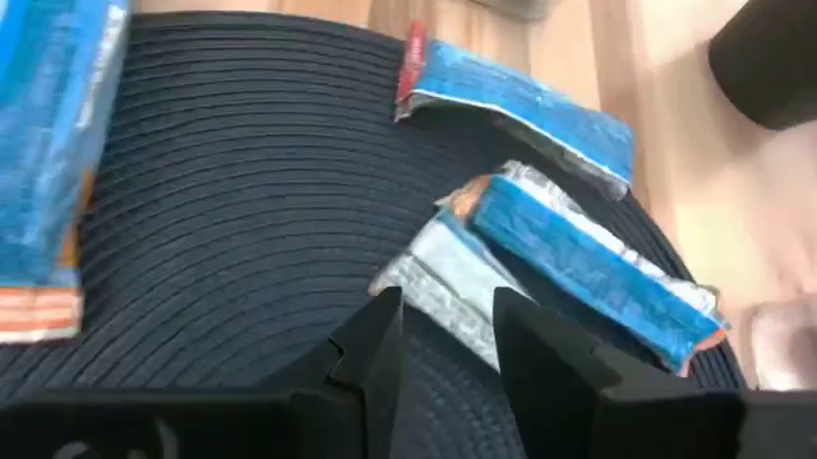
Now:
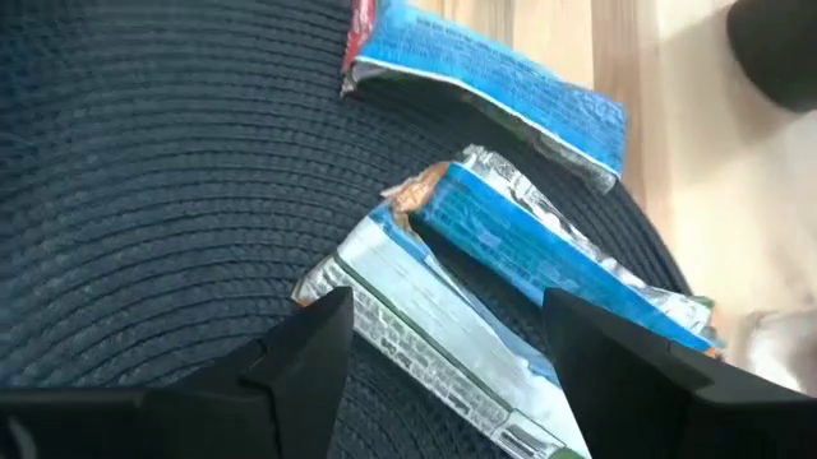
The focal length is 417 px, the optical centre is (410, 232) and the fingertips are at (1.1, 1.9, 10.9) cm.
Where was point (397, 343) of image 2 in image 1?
[463, 324]
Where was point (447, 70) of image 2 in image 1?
[489, 99]
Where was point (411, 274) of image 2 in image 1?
[472, 267]
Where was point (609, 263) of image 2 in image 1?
[631, 256]
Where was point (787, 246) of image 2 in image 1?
[777, 246]
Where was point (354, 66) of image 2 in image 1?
[410, 97]
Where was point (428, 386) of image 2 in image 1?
[488, 362]
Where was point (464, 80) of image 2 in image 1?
[503, 107]
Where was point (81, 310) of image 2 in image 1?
[199, 301]
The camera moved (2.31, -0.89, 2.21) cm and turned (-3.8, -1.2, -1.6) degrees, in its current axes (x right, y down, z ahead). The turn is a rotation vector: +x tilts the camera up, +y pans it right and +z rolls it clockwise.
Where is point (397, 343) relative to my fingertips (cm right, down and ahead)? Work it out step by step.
In image 1: (463, 324)
Lens distortion: small
Without the rotation = (463, 324) rotated by (3.8, 1.2, 1.6) degrees = (469, 297)
Shift in x = 469 - 397 = 72 px
Pixels from centre = 469 - 410 = 59 px
Depth = (focal length × move right - pixels from centre × move ahead) / shift = (417 × 2.31 - 59 × 2.21) / 72 = (963.27 - 130.39) / 72 = 832.88 / 72 = 11.6 cm
Right of the camera = (x - centre x) × depth / focal length = (397 - 410) × 11.6 / 417 = -0.4 cm
Down from the camera = (y - centre y) × depth / focal length = (343 - 232) × 11.6 / 417 = 3.1 cm
From the fingertips = (right, down, depth) - fingertips = (-0.4, 3.1, 11.6) - (1.1, 1.9, 10.9) = (-1.5, 1.2, 0.7) cm
If I closed now, would that point be between the fingertips? maybe
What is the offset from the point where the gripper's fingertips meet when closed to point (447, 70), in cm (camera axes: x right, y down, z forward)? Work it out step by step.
In image 1: (489, 99)
Lens distortion: small
Without the rotation = (489, 99) rotated by (3.8, 1.2, 1.6) degrees = (504, 70)
Shift in x = 504 - 447 = 57 px
Pixels from centre = 504 - 410 = 94 px
Depth = (focal length × move right - pixels from centre × move ahead) / shift = (417 × 2.31 - 94 × 2.21) / 57 = (963.27 - 207.74) / 57 = 755.53 / 57 = 13.3 cm
Right of the camera = (x - centre x) × depth / focal length = (447 - 410) × 13.3 / 417 = 1.2 cm
Down from the camera = (y - centre y) × depth / focal length = (70 - 232) × 13.3 / 417 = -5.2 cm
From the fingertips = (right, down, depth) - fingertips = (1.2, -5.2, 13.3) - (1.1, 1.9, 10.9) = (0.1, -7.1, 2.4) cm
If I closed now, would that point be between the fingertips? no
